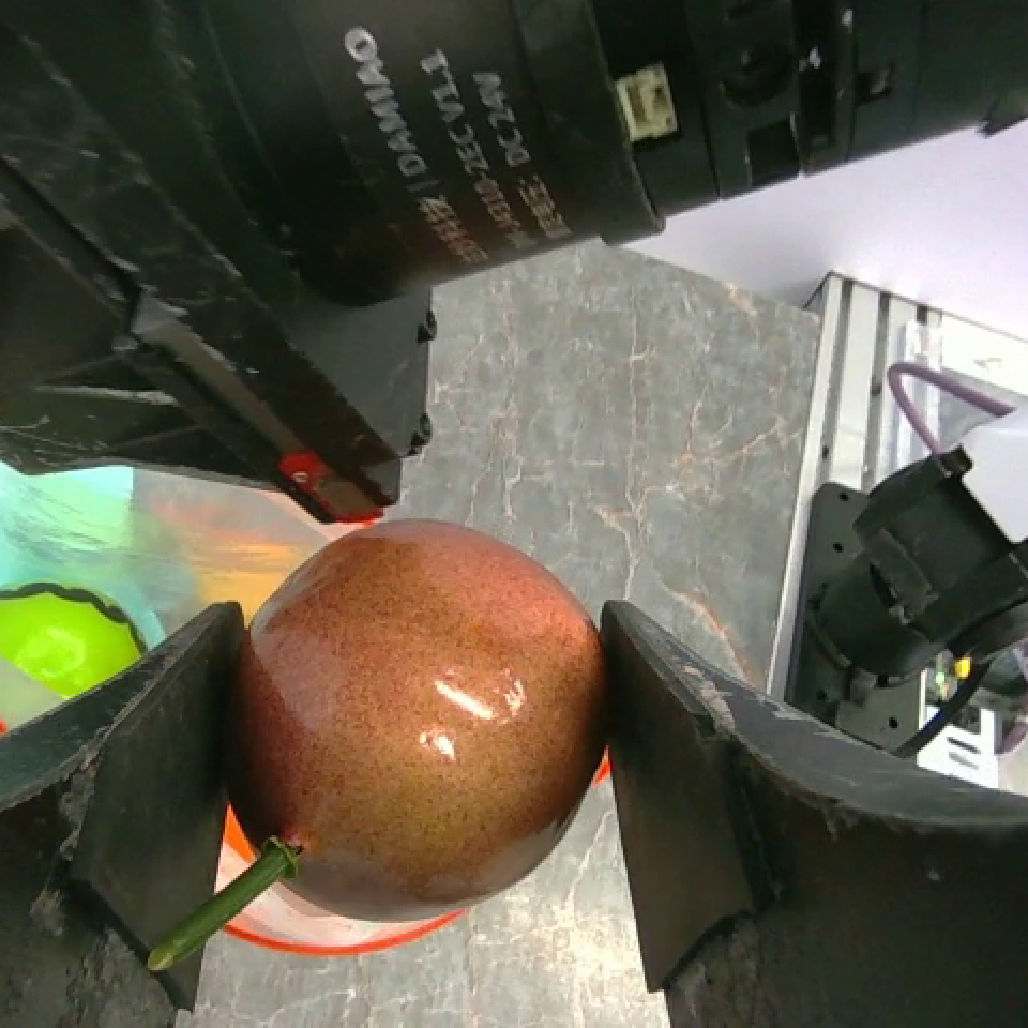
left or right: which way should the green fruit at (x=63, y=637) move to be centred horizontally in the shot?

Right.

If the green fruit at (x=63, y=637) is the reference, is the brownish-red round fruit at (x=418, y=727) closer to the camera or farther away?

Closer.

Toward the green fruit at (x=63, y=637): must the brownish-red round fruit at (x=418, y=727) shift left or right in the frame?

Left.

Is the brownish-red round fruit at (x=418, y=727) wider than 3.2 cm in width?

Yes.

